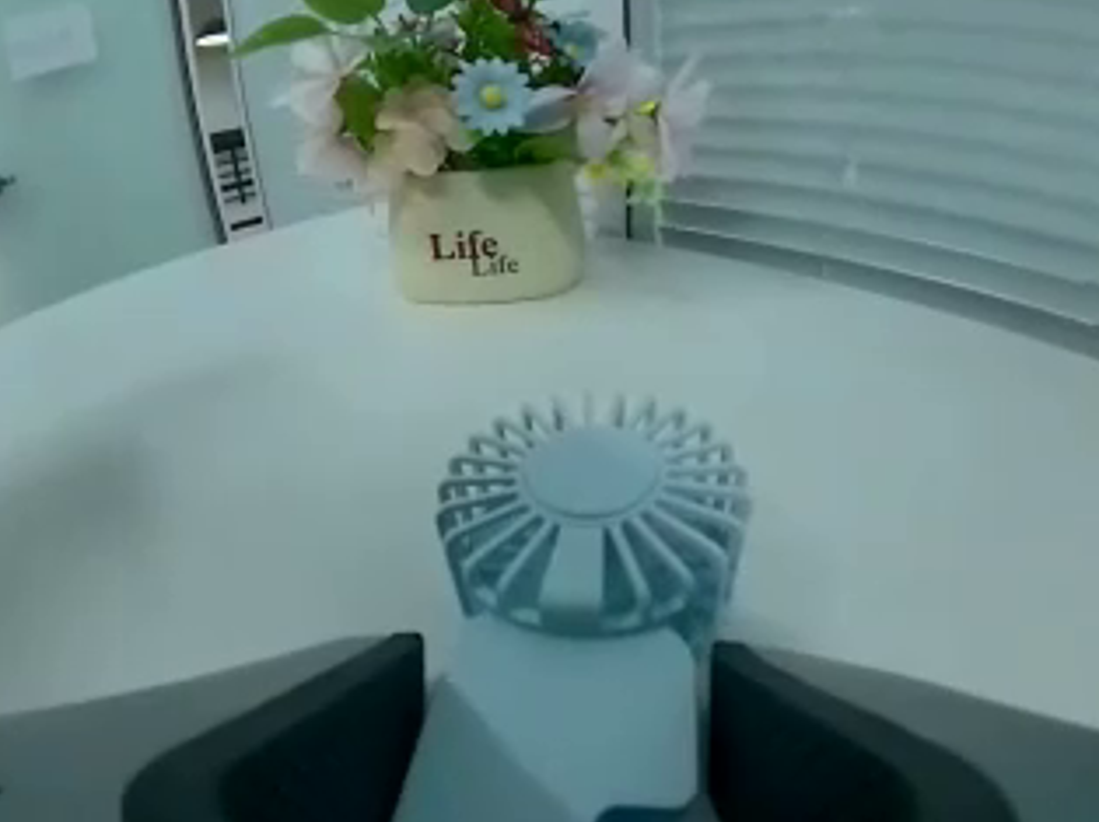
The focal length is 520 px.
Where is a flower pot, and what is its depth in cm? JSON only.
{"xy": [488, 208], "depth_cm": 27.7}
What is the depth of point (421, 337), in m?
0.28
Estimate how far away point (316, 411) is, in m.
0.22
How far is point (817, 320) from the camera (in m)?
0.28
